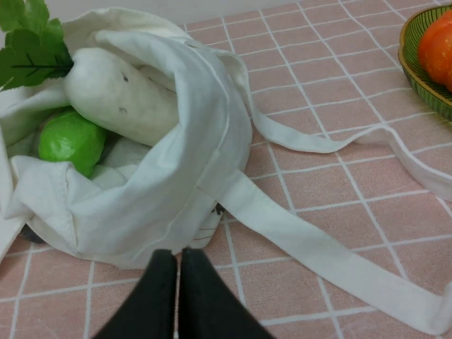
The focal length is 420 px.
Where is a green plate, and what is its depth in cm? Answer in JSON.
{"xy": [448, 104], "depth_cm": 30.7}
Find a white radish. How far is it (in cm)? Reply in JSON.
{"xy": [114, 95], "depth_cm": 31.0}
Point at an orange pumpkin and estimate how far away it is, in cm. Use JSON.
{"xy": [444, 39], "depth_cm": 33.8}
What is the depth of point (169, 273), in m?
0.099
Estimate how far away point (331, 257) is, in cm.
26.6
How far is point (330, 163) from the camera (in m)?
0.333
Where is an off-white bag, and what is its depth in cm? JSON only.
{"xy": [131, 212], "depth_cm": 22.9}
